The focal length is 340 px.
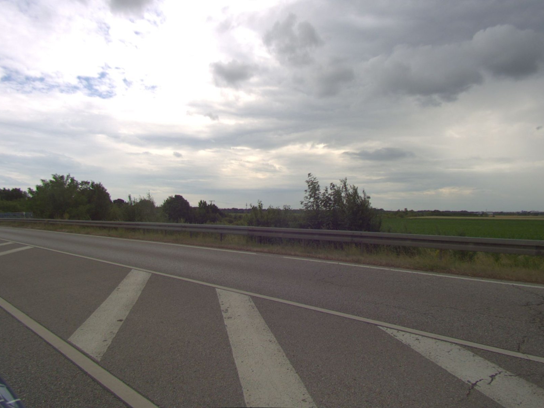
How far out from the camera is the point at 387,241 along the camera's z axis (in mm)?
8889

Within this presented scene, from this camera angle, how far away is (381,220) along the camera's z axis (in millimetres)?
13394

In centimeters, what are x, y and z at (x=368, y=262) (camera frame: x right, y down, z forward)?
(240, 141, 858)

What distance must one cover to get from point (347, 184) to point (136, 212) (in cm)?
1412

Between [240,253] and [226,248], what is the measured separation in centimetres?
138

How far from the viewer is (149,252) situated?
36.1ft

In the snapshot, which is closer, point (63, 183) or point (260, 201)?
point (260, 201)

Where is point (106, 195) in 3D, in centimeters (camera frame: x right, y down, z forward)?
(-1816, -87, 3630)

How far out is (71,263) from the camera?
8.88 m

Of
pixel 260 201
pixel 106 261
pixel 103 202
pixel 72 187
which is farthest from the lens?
pixel 103 202

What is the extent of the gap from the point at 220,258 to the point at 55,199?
28.7 metres

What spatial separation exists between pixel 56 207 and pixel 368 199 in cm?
2985

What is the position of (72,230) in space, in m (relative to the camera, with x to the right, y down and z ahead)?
(-13.43, 1.70, 22.26)

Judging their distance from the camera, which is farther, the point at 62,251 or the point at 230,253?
the point at 62,251

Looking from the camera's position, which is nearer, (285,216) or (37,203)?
(285,216)

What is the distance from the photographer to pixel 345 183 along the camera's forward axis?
45.8 ft

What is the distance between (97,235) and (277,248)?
12054 millimetres

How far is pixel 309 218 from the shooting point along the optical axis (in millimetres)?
13190

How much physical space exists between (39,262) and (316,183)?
964 cm

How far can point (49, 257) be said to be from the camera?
1004 centimetres

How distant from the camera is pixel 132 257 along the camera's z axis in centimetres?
998

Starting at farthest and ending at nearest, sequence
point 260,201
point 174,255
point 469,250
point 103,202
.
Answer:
point 103,202, point 260,201, point 174,255, point 469,250

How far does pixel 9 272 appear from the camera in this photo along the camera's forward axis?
7845 mm
